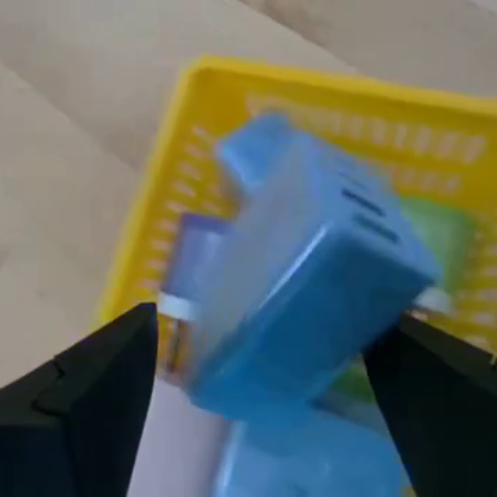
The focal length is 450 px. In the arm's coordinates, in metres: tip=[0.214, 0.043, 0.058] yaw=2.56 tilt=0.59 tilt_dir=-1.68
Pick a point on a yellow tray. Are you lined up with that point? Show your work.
Yellow tray: pixel (470, 152)
Where the gripper would land: (264, 320)
Error right in the picture ≈ 0.057 m
Error up in the picture ≈ 0.050 m
Picture right, in the arm's axes = (cos(yaw), sin(yaw)) = (cos(2.56), sin(2.56)) = (-0.836, 0.549)
Picture up, in the arm's axes = (-sin(yaw), cos(yaw)) = (-0.549, -0.836)
Move = error right * picture right + error up * picture up = 0.057 * (-0.836, 0.549) + 0.050 * (-0.549, -0.836) = (-0.075, -0.011) m
Goal = tip + move = (0.214, 0.043) + (-0.075, -0.011) = (0.139, 0.032) m
Distance to move = sqrt((-0.075)^2 + (-0.011)^2) = 0.076 m
Lined up (within 0.02 m)? 0.076 >= 0.02, so no
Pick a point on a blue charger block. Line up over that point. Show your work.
Blue charger block: pixel (323, 267)
Where the gripper would land: (264, 320)
Error right in the picture ≈ 0.017 m
Error up in the picture ≈ 0.009 m
Picture right, in the arm's axes = (cos(yaw), sin(yaw)) = (cos(2.56), sin(2.56)) = (-0.836, 0.549)
Picture up, in the arm's axes = (-sin(yaw), cos(yaw)) = (-0.549, -0.836)
Move = error right * picture right + error up * picture up = 0.017 * (-0.836, 0.549) + 0.009 * (-0.549, -0.836) = (-0.019, 0.002) m
Goal = tip + move = (0.214, 0.043) + (-0.019, 0.002) = (0.195, 0.045) m
Distance to move = sqrt((-0.019)^2 + 0.002^2) = 0.019 m
Lined up before the move (within 0.02 m)? 0.019 < 0.02, so yes
